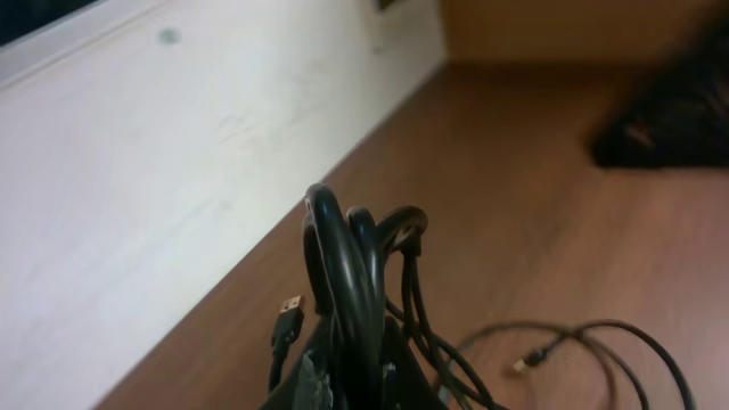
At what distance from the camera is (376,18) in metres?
0.707

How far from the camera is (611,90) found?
64.1cm

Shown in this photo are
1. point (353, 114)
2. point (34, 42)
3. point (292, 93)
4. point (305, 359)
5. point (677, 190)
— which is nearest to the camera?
point (305, 359)

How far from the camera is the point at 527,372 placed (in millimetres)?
370

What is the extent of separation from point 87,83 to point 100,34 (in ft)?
0.190

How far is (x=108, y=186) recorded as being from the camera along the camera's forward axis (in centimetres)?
45.4

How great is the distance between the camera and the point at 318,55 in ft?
2.092

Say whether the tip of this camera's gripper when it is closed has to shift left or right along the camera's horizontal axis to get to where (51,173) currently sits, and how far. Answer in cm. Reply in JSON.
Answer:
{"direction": "left", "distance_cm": 35.0}

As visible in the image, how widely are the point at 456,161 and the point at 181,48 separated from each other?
444 millimetres

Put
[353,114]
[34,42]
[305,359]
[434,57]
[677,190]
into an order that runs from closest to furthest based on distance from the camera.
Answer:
[305,359], [34,42], [677,190], [353,114], [434,57]

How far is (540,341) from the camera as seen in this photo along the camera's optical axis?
1.271 feet

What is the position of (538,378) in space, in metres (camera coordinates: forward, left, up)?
(0.363, -0.171, -0.171)

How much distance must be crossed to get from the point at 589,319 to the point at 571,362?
0.053m

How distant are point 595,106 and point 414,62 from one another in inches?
15.15

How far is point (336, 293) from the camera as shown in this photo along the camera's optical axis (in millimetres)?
80

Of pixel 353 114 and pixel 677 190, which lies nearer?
pixel 677 190

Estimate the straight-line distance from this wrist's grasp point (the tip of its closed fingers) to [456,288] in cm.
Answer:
39.1

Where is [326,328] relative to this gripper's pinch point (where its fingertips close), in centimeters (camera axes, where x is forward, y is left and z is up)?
(-1.2, 0.8, 0.6)

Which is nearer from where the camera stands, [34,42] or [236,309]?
[34,42]

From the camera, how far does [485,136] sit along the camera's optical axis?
65.9 cm

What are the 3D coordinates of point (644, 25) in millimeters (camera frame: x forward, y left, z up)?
(633, -483, 312)

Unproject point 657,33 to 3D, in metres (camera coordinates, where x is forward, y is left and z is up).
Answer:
(0.628, -0.502, 0.295)

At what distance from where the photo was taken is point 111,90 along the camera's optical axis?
0.431 meters

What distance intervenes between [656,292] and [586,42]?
531mm

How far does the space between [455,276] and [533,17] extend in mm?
584

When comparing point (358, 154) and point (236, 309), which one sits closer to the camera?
point (236, 309)

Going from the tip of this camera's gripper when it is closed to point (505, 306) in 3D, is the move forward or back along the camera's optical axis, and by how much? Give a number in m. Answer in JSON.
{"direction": "forward", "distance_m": 0.330}
